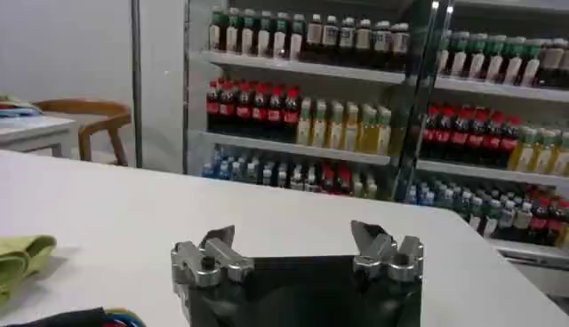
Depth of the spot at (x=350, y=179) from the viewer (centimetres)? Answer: 142.6 cm from the camera.
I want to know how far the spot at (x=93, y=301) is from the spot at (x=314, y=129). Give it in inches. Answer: My estimate is 44.6 in.
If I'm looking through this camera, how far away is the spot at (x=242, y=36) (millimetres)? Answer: 1285 mm from the camera.
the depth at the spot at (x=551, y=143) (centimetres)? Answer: It's 128.2 cm away.
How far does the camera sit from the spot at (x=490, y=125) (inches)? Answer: I'd say 50.6 in.
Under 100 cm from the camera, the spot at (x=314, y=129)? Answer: no
